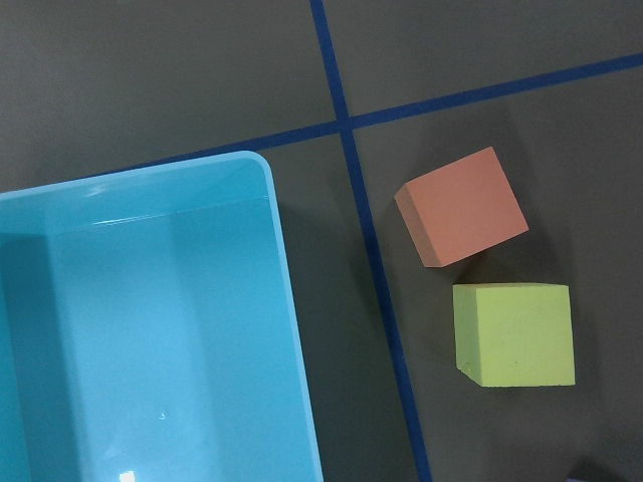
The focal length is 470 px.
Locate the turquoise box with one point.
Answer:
(271, 251)

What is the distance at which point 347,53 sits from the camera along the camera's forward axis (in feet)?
1.20

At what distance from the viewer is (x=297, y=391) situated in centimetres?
35.5

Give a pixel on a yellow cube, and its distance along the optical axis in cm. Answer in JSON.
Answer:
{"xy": [513, 333], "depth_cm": 30.0}

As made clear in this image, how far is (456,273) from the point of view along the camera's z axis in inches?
14.10

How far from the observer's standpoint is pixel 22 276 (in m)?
0.36

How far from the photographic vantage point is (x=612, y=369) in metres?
0.35

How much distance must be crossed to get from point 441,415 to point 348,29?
1.010 feet

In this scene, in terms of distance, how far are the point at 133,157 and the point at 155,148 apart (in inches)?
0.74

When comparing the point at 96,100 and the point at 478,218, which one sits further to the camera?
the point at 96,100

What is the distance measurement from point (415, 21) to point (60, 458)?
0.43 meters

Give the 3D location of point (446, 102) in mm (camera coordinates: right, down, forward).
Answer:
(98, -109, 364)

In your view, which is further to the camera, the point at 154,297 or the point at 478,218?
the point at 154,297

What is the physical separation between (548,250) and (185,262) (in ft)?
0.91

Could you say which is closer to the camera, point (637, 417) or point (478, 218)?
point (478, 218)

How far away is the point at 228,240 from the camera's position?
0.36m

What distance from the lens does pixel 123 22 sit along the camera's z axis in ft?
1.21

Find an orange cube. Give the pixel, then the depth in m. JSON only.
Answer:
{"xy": [459, 205], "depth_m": 0.305}

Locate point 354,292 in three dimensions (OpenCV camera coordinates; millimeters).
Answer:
(25, 38, 359)

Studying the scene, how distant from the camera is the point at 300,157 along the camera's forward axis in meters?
0.36
